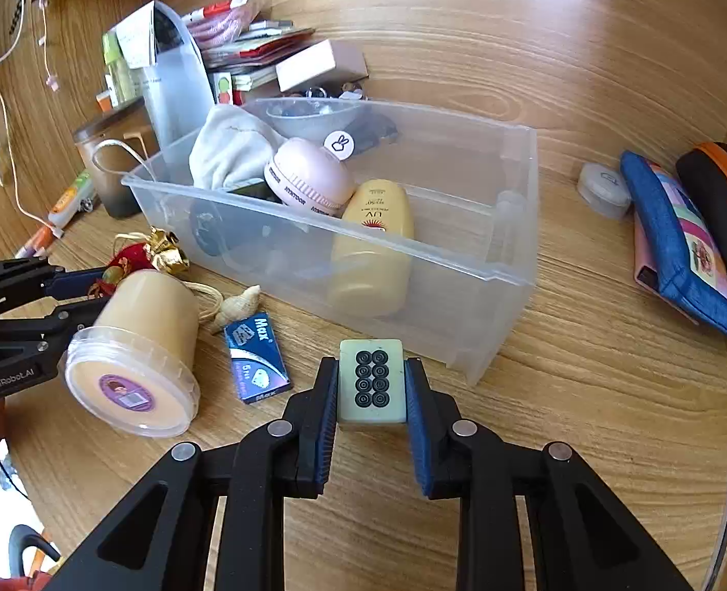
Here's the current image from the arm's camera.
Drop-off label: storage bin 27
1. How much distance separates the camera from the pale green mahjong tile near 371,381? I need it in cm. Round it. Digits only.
11
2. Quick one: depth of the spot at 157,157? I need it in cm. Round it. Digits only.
19
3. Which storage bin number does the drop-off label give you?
The label gives storage bin number 27.
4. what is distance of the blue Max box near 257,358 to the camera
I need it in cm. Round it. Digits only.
15
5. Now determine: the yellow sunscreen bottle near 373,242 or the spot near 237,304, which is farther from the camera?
spot near 237,304
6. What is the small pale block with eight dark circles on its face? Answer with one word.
Tile
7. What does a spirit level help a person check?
Whether a surface is level
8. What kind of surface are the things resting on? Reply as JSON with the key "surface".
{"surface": "wood-grain tabletop"}
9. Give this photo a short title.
Gripper at a cluttered desk
